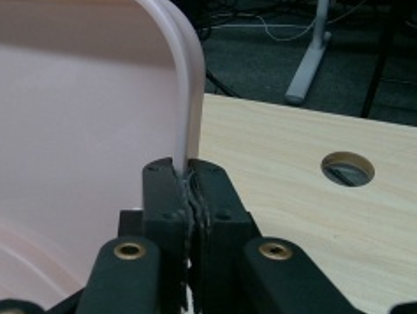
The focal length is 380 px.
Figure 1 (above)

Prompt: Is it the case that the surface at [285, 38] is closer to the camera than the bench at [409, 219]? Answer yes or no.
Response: No.

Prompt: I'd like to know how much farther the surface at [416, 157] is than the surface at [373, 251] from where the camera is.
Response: Around 74 millimetres.

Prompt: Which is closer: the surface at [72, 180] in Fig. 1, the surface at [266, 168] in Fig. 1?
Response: The surface at [72, 180] in Fig. 1.

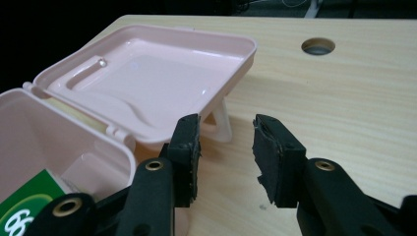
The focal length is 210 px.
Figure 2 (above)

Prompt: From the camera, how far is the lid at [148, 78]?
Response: Around 254 millimetres.

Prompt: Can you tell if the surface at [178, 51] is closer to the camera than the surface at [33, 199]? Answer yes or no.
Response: No.

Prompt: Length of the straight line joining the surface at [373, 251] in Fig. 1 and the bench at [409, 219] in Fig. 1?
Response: Around 50 millimetres.

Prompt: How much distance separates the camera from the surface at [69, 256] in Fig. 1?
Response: Around 187 millimetres.

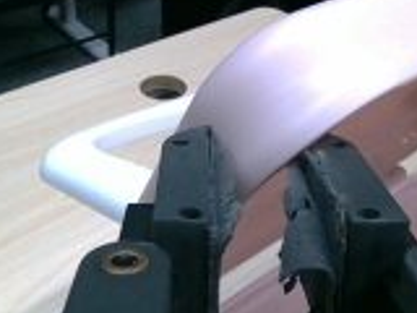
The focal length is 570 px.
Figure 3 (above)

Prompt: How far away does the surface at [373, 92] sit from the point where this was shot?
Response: Around 97 millimetres.

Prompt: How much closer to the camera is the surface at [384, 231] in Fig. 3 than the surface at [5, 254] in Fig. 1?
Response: 123 millimetres.

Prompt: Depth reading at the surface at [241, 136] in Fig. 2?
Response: Around 274 millimetres.

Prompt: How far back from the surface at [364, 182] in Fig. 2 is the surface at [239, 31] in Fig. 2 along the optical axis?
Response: Around 217 millimetres.

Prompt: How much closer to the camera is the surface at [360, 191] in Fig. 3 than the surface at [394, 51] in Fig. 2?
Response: 217 millimetres.

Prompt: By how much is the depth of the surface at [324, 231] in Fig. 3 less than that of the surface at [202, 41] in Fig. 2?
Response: 170 millimetres.

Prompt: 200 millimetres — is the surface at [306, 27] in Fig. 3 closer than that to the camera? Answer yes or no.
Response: Yes.

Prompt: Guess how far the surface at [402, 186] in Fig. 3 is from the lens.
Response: Around 312 millimetres.

